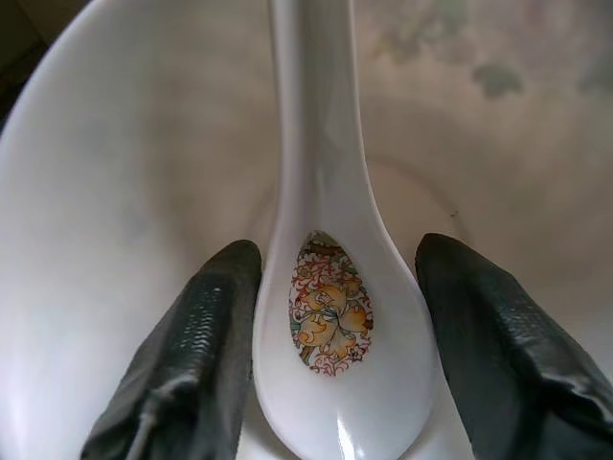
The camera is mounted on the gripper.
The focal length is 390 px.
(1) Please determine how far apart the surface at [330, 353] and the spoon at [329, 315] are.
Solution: 0.4 inches.
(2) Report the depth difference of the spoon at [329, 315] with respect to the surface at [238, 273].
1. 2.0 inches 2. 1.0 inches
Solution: 2
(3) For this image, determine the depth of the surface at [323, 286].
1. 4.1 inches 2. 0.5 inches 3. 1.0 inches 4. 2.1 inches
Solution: 1
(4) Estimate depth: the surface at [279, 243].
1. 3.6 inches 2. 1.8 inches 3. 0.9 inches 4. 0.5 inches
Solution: 1
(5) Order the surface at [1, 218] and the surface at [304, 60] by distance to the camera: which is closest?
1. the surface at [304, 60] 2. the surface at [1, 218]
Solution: 1
